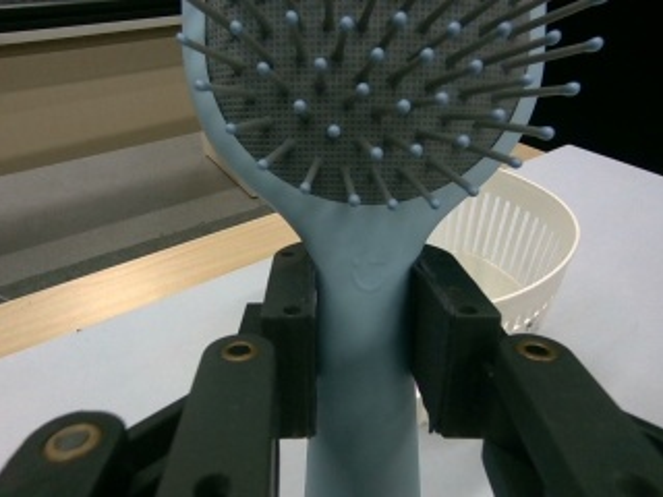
the hairbrush located at <371, 156> camera depth - 8.1 cm
estimated depth of the point at <226, 181> - 202.5 cm
measured depth of the point at <173, 270> - 42.1 cm
which nearer the point at <214, 241> vs the point at <313, 326> - The point at <313, 326>
sensor-to-point at <303, 54> distance - 7.7 cm
distance camera to the point at <320, 299> - 9.3 cm
sensor-to-point at <473, 34> distance - 7.9 cm
the hairbrush located at <371, 156> distance from the point at <214, 241> - 40.2 cm
